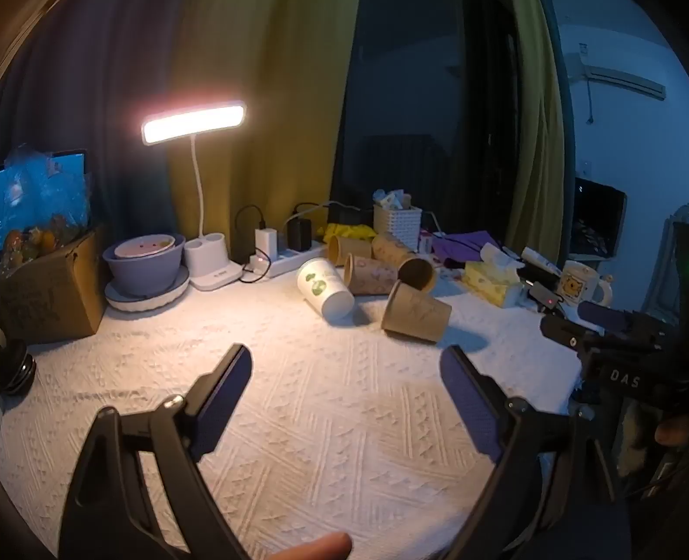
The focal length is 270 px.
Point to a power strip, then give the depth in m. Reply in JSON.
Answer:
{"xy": [285, 262], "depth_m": 0.528}

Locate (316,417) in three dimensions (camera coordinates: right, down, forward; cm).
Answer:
(-2.6, 13.0, 22.7)

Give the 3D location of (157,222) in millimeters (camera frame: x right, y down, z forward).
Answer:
(-365, -111, 418)

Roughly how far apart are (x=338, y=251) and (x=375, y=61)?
0.673 m

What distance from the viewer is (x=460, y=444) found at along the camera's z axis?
0.196 m

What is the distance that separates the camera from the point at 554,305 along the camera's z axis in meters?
0.374

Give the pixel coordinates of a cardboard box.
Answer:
(50, 293)

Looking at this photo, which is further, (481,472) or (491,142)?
(491,142)

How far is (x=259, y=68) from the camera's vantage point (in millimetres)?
390

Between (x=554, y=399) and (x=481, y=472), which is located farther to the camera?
(x=554, y=399)

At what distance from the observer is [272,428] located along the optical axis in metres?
0.209

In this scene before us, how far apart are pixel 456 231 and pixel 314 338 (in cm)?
112.7

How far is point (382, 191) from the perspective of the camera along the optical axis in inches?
25.47

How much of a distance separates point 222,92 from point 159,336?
0.418 metres

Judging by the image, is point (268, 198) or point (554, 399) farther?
point (268, 198)

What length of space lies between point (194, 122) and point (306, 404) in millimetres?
379

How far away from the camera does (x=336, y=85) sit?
1.505 feet

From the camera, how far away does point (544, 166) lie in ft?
2.798

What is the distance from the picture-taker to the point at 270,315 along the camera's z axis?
38.7cm

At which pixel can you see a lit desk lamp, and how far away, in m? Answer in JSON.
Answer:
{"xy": [195, 123], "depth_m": 0.278}
